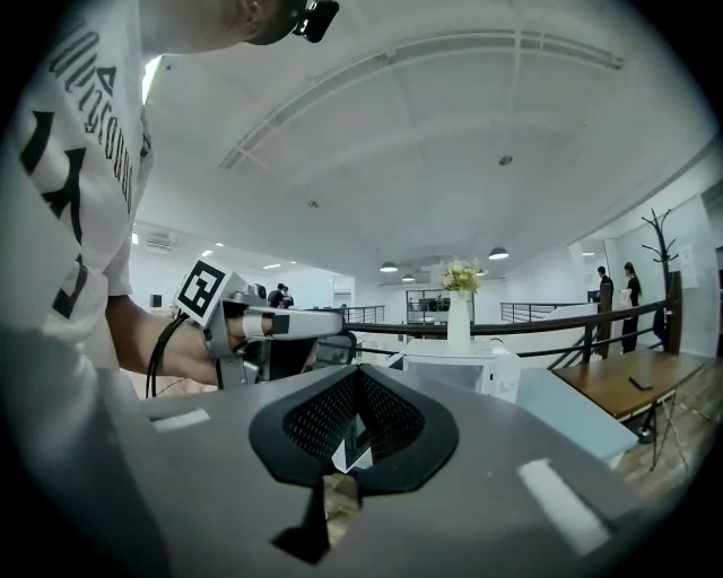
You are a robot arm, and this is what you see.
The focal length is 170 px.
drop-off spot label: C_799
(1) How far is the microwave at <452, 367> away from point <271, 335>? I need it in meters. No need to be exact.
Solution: 0.6 m
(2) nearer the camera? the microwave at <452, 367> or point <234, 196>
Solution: The microwave at <452, 367>
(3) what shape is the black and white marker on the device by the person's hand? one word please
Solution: square
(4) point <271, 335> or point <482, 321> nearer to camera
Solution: Point <271, 335>
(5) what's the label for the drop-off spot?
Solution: the drop-off spot is labelled C_799.
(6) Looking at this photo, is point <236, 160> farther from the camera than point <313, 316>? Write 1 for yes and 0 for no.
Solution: 1
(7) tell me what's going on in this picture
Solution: someone in a white shirt with black lettering has a device with a square marker on their hand, in a white open-plan space with railings, a vase of flowers, a wooden table and a few people in the background.
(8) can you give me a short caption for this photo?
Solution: a wide fisheye view of a bright office with a person wearing a gripper device on their hand.
